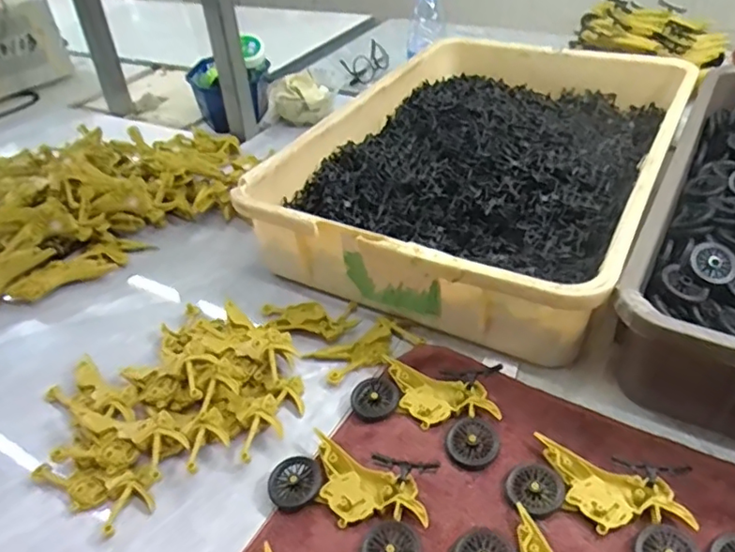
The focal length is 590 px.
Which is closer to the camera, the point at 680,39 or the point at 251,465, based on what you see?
the point at 251,465

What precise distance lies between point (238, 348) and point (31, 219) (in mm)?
300

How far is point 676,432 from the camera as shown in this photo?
17.10 inches

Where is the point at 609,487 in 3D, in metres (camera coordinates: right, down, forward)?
(0.161, 0.141, 0.391)

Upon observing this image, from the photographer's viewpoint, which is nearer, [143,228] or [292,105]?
[143,228]

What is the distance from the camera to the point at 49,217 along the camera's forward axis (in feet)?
2.065

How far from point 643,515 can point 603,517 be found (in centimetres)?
2.5

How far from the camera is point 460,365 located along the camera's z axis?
1.578 ft

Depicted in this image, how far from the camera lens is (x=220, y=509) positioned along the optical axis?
41.1 centimetres

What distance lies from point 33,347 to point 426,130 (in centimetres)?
48.2

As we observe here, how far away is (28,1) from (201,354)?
873mm

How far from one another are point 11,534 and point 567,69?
81.5 cm

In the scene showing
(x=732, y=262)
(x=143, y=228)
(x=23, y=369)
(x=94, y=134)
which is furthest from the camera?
(x=94, y=134)

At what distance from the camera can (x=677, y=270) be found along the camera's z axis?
48.2cm

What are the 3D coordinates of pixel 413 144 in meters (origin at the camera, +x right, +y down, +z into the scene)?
(0.055, -0.155, 0.690)

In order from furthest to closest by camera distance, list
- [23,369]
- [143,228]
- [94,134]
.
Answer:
[94,134]
[143,228]
[23,369]

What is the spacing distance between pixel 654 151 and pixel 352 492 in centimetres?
43.1

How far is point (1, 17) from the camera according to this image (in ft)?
3.469

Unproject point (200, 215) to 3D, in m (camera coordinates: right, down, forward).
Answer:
(-0.196, -0.071, 0.690)

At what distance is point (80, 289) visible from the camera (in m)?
0.601

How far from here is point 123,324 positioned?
567 mm

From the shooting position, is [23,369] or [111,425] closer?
[111,425]

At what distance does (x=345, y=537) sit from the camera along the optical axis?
1.252 feet
